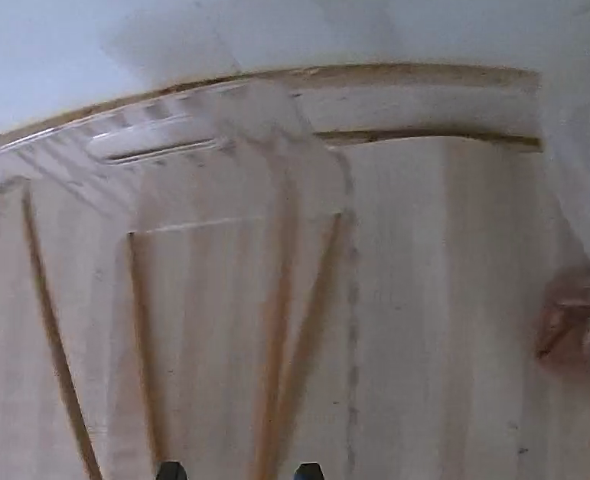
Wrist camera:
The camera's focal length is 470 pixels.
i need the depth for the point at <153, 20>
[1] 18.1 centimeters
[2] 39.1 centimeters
1
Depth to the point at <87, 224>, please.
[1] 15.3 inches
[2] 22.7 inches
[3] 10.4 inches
3
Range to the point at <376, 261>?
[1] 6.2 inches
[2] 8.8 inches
2
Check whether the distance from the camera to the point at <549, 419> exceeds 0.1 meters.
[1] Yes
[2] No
1
